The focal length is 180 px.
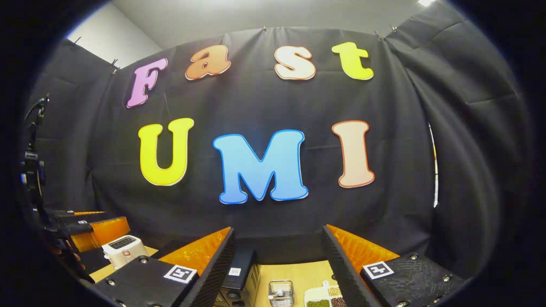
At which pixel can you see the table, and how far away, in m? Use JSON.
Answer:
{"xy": [300, 277], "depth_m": 0.469}

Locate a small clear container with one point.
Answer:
(281, 294)

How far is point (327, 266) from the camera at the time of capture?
0.511 metres

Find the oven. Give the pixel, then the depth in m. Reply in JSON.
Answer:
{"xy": [241, 280], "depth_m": 0.312}

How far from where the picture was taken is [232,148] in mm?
620

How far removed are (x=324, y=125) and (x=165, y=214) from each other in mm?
786

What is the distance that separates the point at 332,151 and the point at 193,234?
680 millimetres

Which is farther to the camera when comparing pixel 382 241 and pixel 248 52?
pixel 248 52

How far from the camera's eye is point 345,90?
64.5 cm

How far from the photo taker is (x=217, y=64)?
64.7cm

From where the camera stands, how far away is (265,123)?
2.066 ft

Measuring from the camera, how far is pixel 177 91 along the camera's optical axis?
63.6 cm

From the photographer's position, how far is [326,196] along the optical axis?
60.2 cm

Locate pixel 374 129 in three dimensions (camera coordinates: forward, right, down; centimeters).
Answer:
(62.2, 42.3, -11.5)

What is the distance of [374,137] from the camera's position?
0.620 meters

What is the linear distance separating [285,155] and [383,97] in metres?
0.546

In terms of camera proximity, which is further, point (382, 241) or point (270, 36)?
point (270, 36)

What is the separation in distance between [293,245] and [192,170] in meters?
0.520

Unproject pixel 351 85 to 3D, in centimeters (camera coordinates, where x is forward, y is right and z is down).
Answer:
(64.8, 34.2, -34.4)
